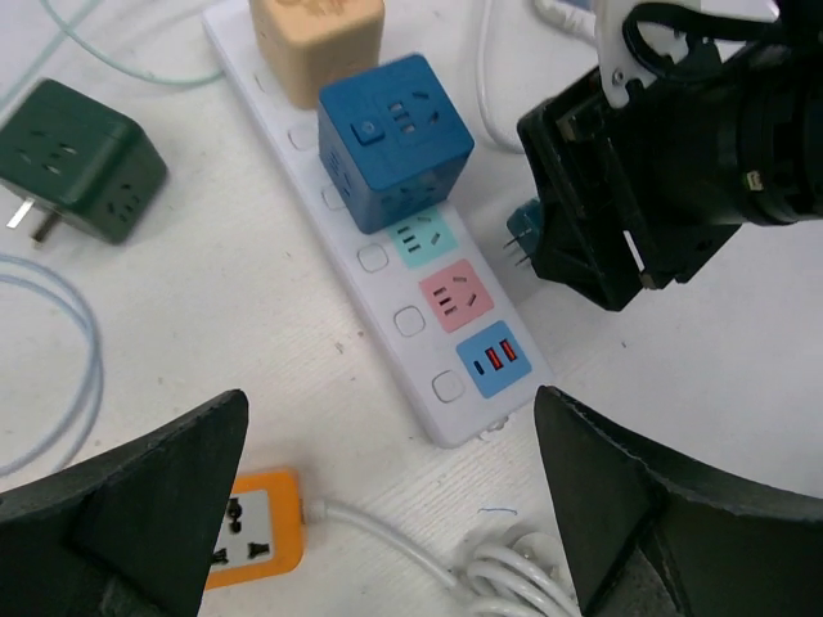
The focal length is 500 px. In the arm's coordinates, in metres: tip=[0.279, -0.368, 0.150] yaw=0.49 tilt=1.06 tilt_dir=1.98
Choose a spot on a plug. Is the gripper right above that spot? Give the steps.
Plug: pixel (79, 161)
Where the gripper would land: (366, 407)
Gap right in the picture ≈ -0.145 m
Gap up in the picture ≈ 0.116 m
Picture right, in the arm's axes = (cos(yaw), sin(yaw)) = (cos(0.49), sin(0.49)) = (0.882, 0.471)
Picture up, in the arm's axes = (-sin(yaw), cos(yaw)) = (-0.471, 0.882)
Move = gap right × picture right + gap up × picture up = -0.145 × (0.882, 0.471) + 0.116 × (-0.471, 0.882) = (-0.183, 0.034) m
Target = tip + move = (0.279, -0.368) + (-0.183, 0.034) = (0.096, -0.334) m
Length of the move = √((-0.183)² + 0.034²) = 0.186 m
Lined up (within 0.02 m)? 0.186 ≥ 0.02, so no
